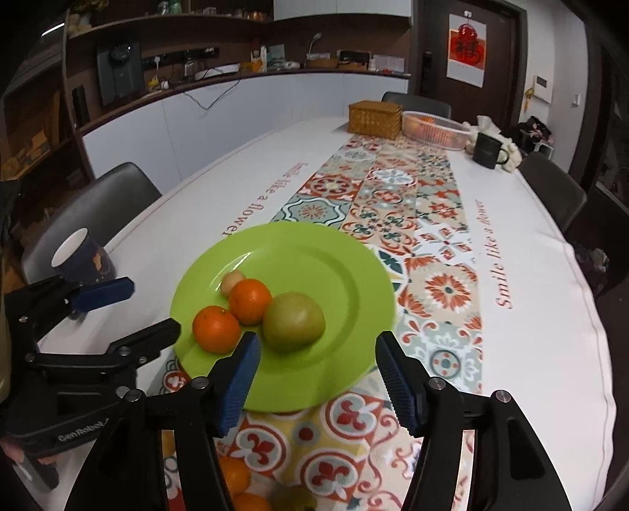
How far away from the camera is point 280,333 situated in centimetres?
17.8

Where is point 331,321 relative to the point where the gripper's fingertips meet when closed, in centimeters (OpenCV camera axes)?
(1.1, 1.0, 8.9)

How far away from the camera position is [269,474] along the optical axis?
0.130m

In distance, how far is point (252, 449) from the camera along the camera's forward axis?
0.143 metres

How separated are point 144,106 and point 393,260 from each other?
3.499ft

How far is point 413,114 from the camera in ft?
2.361

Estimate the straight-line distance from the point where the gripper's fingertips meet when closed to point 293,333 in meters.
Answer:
0.055

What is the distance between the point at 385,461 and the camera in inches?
5.32

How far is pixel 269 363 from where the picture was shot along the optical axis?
19.0 centimetres

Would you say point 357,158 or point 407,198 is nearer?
point 407,198

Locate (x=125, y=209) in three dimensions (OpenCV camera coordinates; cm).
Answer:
(-41.5, -13.1, 38.7)

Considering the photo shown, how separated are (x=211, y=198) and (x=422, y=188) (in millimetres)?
396

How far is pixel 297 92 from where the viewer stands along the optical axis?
151.0 cm

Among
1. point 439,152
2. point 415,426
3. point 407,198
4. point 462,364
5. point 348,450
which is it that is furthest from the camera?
point 439,152

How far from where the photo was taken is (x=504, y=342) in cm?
19.5

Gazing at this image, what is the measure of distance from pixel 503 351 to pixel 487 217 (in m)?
0.272

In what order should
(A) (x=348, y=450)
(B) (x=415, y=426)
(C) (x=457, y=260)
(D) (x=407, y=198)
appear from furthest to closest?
(D) (x=407, y=198) → (C) (x=457, y=260) → (A) (x=348, y=450) → (B) (x=415, y=426)

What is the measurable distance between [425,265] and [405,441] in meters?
0.200

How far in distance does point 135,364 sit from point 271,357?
0.118m

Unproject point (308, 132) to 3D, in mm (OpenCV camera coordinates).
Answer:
(-32, -450, 700)

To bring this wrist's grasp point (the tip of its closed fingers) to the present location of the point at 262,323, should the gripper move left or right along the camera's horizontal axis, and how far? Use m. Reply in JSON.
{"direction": "left", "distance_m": 0.046}

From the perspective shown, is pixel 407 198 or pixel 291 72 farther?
pixel 291 72

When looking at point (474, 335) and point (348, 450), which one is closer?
point (348, 450)

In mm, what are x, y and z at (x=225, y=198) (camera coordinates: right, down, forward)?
(-167, -130, 400)

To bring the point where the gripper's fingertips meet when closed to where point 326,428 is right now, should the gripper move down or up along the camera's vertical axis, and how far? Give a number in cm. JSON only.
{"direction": "down", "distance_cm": 8.4}

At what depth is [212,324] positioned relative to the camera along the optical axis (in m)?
0.177

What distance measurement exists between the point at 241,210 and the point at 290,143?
14.37 inches
